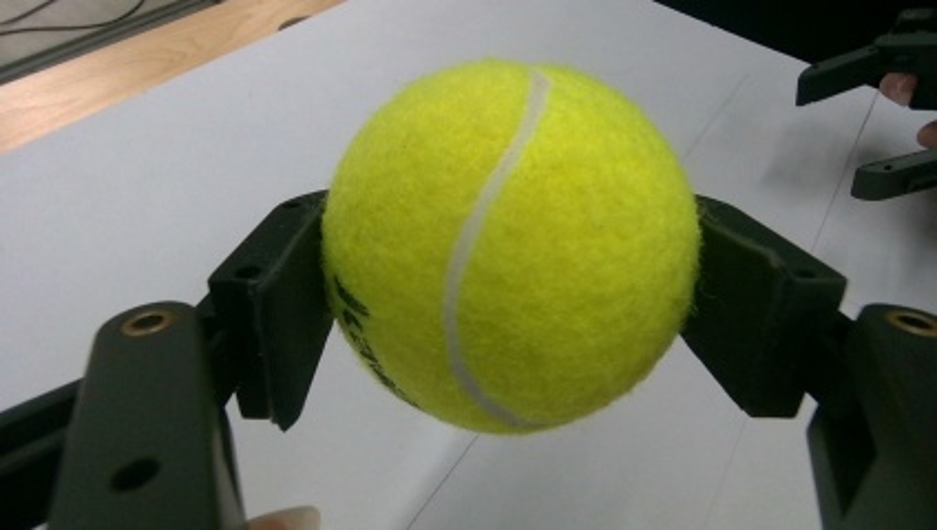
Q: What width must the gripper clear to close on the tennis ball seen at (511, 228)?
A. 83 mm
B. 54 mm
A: B.
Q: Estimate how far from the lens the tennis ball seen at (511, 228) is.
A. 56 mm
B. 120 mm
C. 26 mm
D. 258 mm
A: A.
